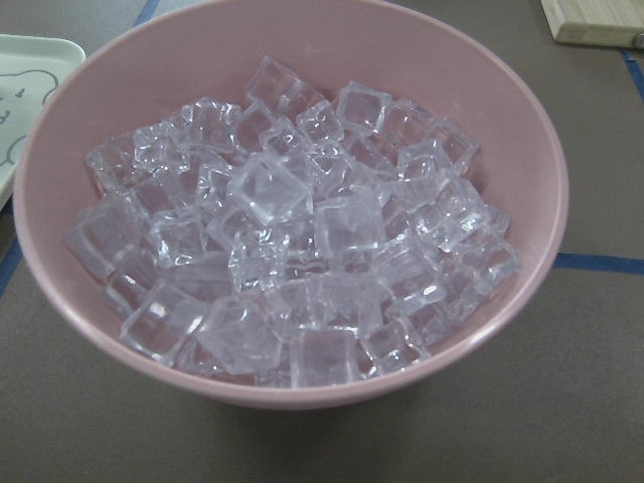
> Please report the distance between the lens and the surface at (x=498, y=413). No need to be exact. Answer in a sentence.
The estimated depth of the surface at (x=498, y=413) from the camera is 0.22 m.
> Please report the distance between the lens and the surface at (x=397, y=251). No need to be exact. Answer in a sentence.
The estimated depth of the surface at (x=397, y=251) from the camera is 0.19 m.
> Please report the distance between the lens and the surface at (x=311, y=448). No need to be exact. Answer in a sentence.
The estimated depth of the surface at (x=311, y=448) from the camera is 0.20 m.
